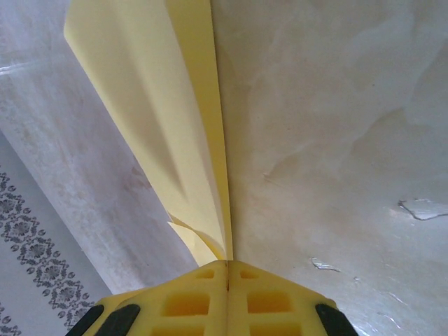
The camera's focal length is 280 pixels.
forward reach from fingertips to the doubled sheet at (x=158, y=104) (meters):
0.06
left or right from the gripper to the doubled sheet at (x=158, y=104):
left
